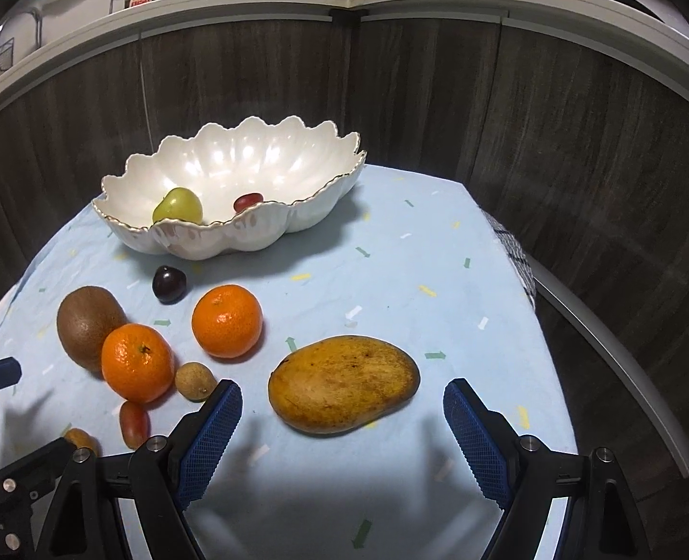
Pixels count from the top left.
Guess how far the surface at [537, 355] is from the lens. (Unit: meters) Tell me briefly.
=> The estimated depth of the surface at [537, 355] from the camera is 0.171 m.
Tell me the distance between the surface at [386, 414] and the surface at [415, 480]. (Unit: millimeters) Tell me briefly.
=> The distance from the surface at [386, 414] to the surface at [415, 480] is 40 mm.
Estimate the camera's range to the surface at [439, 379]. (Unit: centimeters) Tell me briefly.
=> From the lens, the surface at [439, 379] is about 16.2 cm away.
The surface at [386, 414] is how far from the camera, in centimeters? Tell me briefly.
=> The surface at [386, 414] has a depth from the camera of 14.6 cm.
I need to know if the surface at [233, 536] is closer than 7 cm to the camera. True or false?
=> False
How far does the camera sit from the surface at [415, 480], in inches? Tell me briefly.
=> The surface at [415, 480] lies at roughly 4.7 in from the camera.
